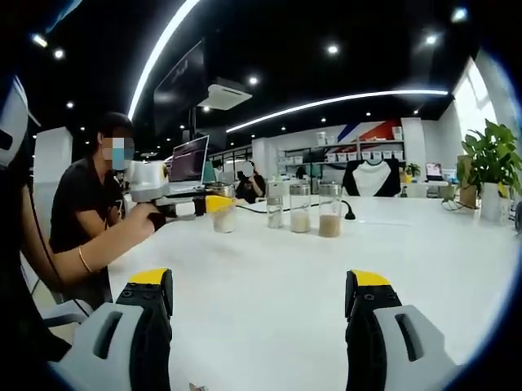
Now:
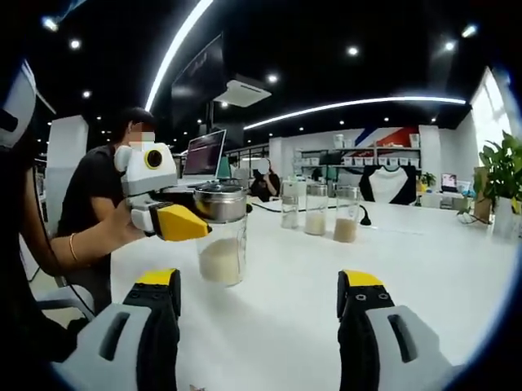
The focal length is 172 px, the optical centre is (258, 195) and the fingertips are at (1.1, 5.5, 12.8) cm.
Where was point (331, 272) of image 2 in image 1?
[319, 268]
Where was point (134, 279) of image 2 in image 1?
[127, 280]
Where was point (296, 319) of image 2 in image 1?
[288, 314]
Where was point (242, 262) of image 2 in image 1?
[232, 263]
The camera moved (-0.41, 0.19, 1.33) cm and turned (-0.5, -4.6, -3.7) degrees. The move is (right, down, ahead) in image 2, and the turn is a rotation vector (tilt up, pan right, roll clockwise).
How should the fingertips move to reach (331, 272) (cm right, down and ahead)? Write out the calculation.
Match in image 1: (319, 268)
Lens distortion: too large to triangulate
Depth by eye ≈ 22.7 cm
Right of the camera ≈ 11.2 cm
Down from the camera ≈ 11.8 cm
From the fingertips = (right, down, depth) - fingertips = (11.2, 11.8, 22.7) - (1.1, 5.5, 12.8) = (10.1, 6.3, 9.9) cm
Would the fingertips close on that exact spot? no
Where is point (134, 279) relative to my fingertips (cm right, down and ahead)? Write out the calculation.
Match in image 1: (127, 280)
Lens distortion: too large to triangulate
Depth by eye ≈ 18.1 cm
Right of the camera ≈ -18.0 cm
Down from the camera ≈ 12.4 cm
From the fingertips = (right, down, depth) - fingertips = (-18.0, 12.4, 18.1) - (1.1, 5.5, 12.8) = (-19.1, 6.9, 5.3) cm
Would the fingertips close on that exact spot? no
